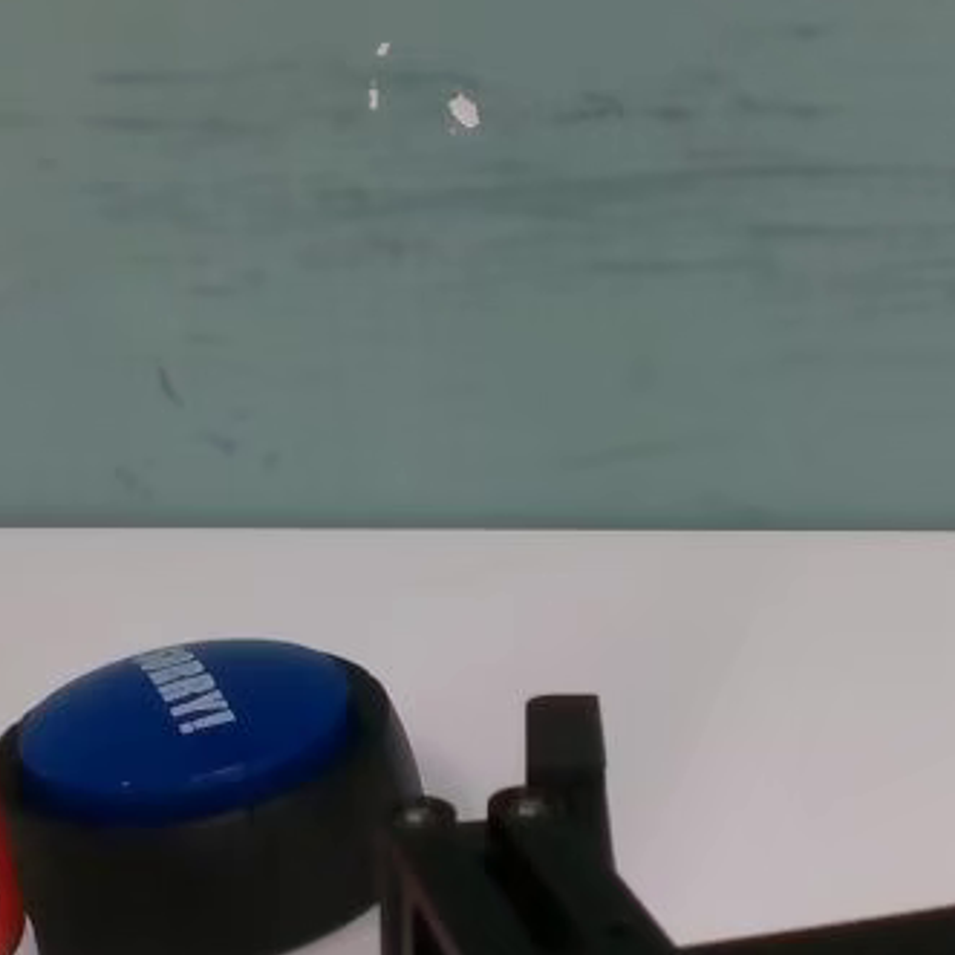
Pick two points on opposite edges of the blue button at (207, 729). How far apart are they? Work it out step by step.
Actual size ≈ 6.3 cm
Endpoints: (17, 756), (349, 709)
Size in the image = √((349 − 17)² + (756 − 709)²) = 335 px
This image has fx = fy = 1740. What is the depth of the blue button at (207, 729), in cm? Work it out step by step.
Distance from the camera = focal length × actual size ÷ size in the image = 1740 × 6.3 ÷ 335 = 32.7 cm
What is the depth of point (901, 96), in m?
0.452
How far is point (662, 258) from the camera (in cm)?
48.3
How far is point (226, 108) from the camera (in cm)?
50.3
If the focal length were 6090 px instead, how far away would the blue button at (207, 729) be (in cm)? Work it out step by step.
Distance from the camera = focal length × actual size ÷ size in the image = 6090 × 6.3 ÷ 335 = 114.5 cm
